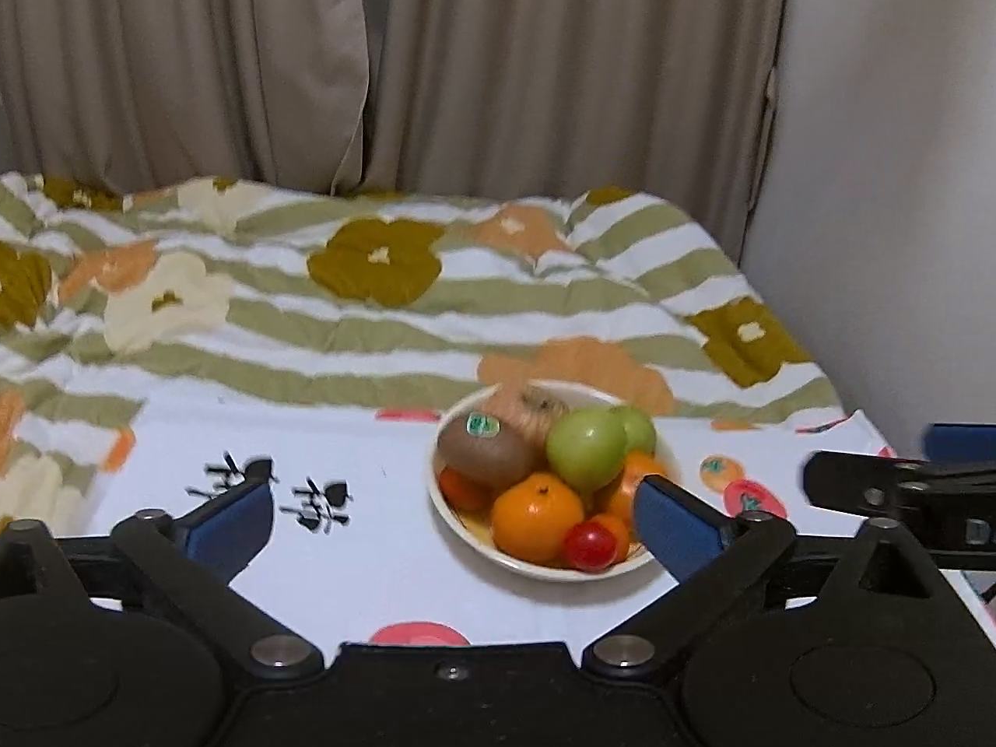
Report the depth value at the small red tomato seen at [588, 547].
33.8 cm.
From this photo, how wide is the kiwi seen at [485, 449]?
It's about 4.4 cm across.
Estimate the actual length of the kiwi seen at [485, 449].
My estimate is 6.3 cm.
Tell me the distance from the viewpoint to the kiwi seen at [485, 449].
It's about 37.4 cm away.
